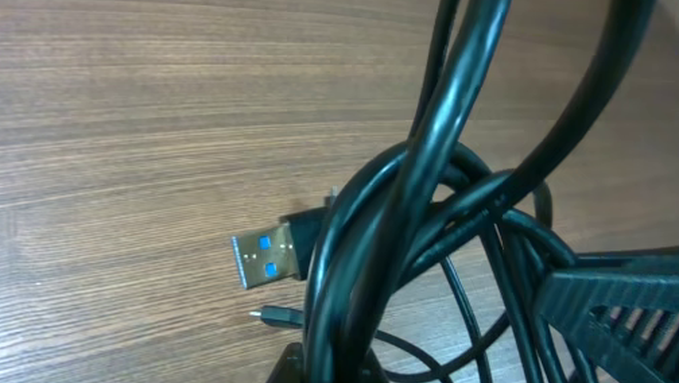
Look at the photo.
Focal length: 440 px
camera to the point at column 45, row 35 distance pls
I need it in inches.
13.3 in
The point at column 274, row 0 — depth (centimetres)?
44.2 cm
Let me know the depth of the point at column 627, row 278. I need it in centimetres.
12.3 cm
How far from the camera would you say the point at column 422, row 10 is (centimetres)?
51.9 cm
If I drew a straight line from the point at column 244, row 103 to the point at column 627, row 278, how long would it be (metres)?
0.316 m
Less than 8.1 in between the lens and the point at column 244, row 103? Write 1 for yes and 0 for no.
0
